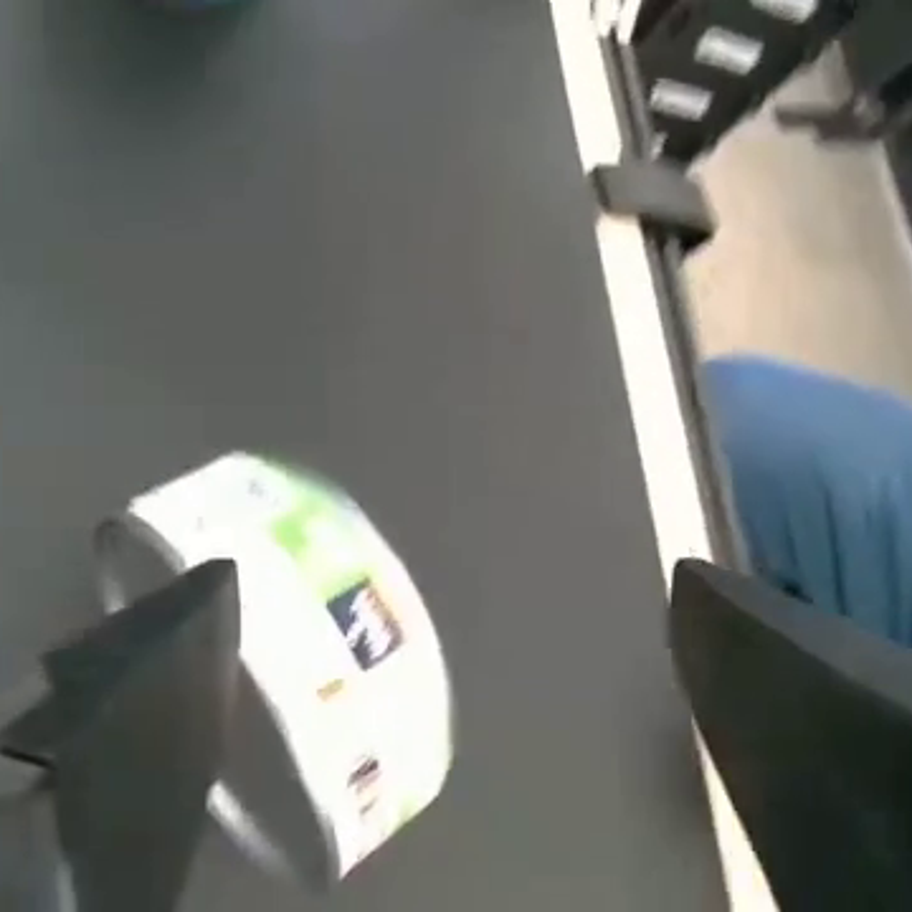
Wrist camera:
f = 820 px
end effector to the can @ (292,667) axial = 1.4cm.
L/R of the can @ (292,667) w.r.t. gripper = Left.
